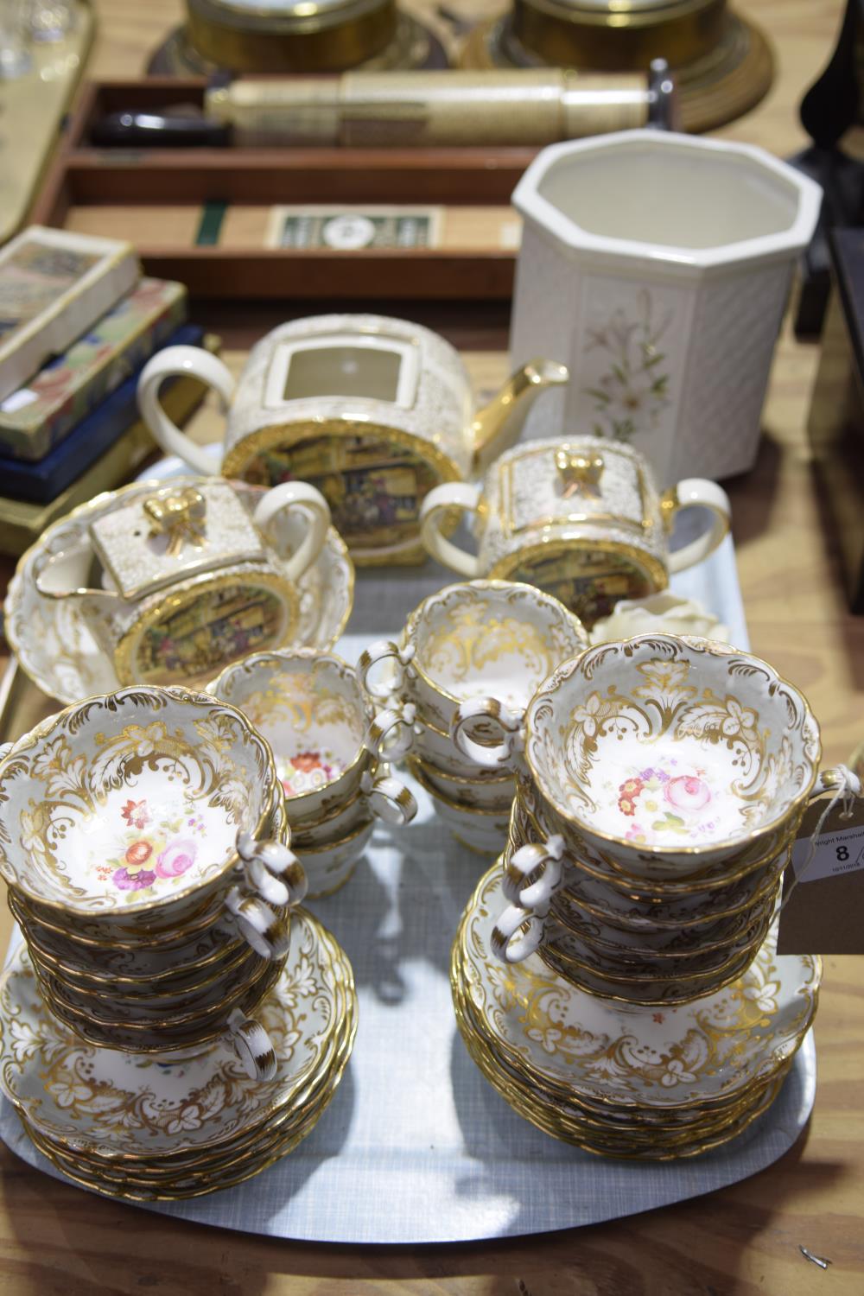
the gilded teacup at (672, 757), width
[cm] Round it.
About 10 cm across.
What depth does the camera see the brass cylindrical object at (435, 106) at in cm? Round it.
Approximately 114 cm.
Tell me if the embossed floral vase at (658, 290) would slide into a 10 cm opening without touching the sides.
No.
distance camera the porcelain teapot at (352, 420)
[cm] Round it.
Looks like 92 cm.
